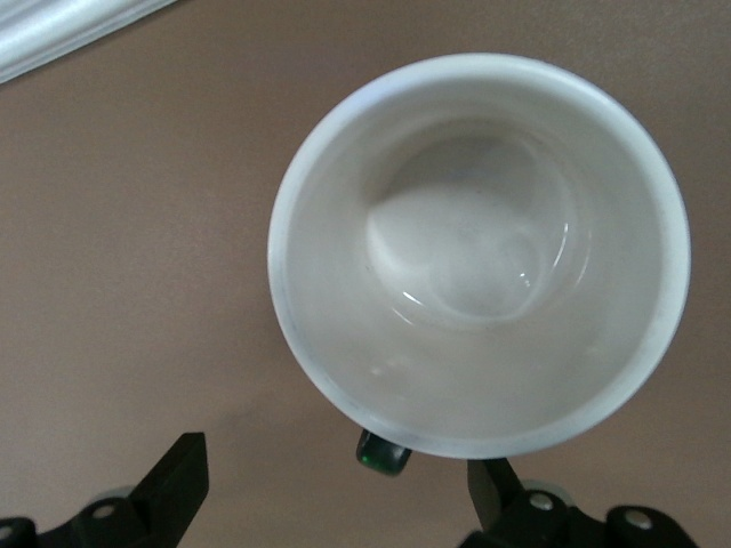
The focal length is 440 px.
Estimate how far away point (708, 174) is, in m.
0.15
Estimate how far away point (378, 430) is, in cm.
12.2
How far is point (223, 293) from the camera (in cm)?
21.4
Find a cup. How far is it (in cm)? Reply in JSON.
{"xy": [481, 242], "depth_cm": 16.9}
